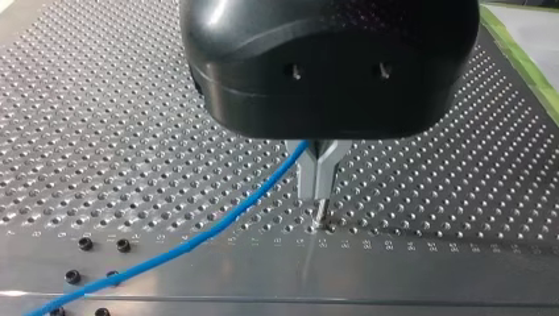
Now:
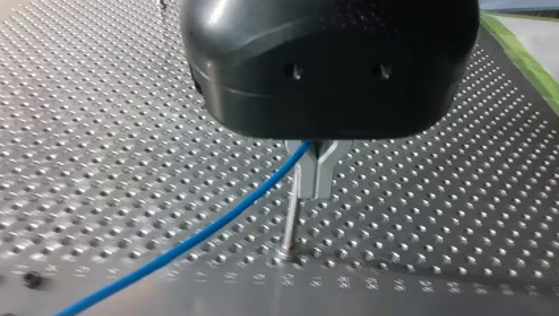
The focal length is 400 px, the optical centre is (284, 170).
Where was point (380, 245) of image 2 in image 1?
[393, 215]
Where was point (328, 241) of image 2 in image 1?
[351, 212]
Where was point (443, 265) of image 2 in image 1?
[444, 230]
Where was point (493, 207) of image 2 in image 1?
[484, 183]
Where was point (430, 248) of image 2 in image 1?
[433, 217]
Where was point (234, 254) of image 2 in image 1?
[277, 224]
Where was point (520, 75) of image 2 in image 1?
[508, 65]
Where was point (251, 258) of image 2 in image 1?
[291, 227]
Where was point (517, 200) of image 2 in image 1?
[505, 177]
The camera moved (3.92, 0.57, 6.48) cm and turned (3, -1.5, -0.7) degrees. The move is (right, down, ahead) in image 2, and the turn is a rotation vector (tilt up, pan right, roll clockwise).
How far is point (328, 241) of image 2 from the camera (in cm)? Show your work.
In image 1: (351, 212)
Lens distortion: small
Without the rotation = (351, 212) rotated by (-3, 1.5, 0.7) degrees = (362, 234)
Parallax in x = 362 − 328 = 34 px
Pixels from centre = 362 − 284 = 78 px
Depth = (focal length × move right − pixels from centre × move ahead) ÷ parallax = (400 × 3.92 − 78 × 6.48) ÷ 34 = (1568 − 505.44) ÷ 34 = 1062.56 ÷ 34 = 31.3 cm
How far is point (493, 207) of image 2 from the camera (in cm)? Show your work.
In image 1: (484, 183)
Lens distortion: small
Without the rotation = (484, 183) rotated by (-3, 1.5, 0.7) degrees = (498, 207)
Parallax in x = 498 − 493 = 5 px, too small to triangulate
Depth ≈ 35.9 cm
